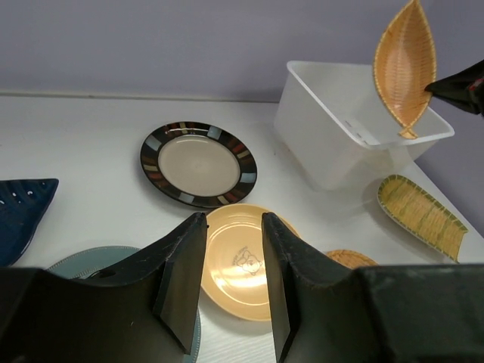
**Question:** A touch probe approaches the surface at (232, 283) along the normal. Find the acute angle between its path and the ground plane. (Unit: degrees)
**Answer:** 85°.

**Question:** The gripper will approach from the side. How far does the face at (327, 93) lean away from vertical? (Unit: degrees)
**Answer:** 4°.

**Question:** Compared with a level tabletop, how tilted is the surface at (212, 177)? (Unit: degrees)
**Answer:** 1°.

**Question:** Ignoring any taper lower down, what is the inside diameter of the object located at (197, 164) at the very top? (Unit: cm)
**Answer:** 20 centimeters.

